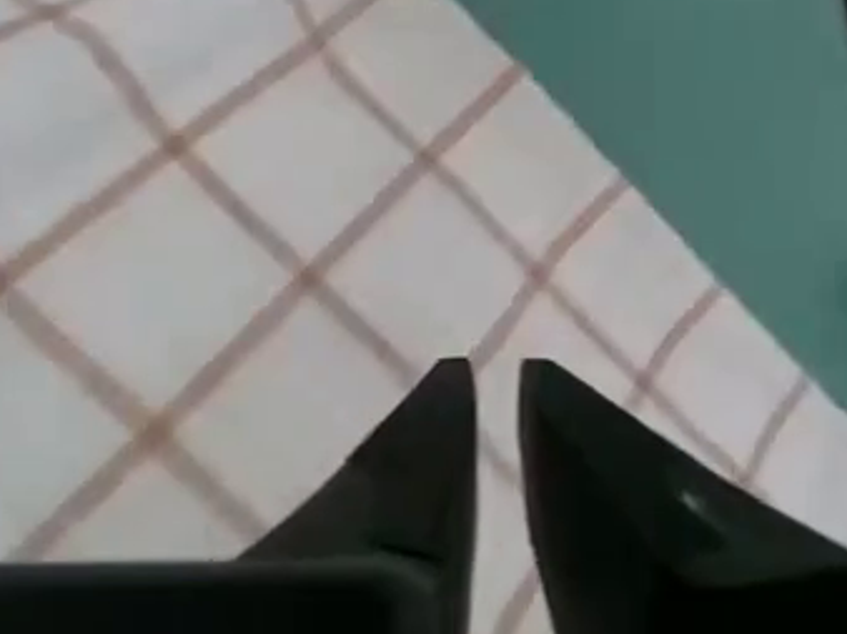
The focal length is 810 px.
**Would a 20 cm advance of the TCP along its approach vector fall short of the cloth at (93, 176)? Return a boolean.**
false

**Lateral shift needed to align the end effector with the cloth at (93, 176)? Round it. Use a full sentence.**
The left/right gap between the gripper fingers and the cloth at (93, 176) measures 10 cm to the left.

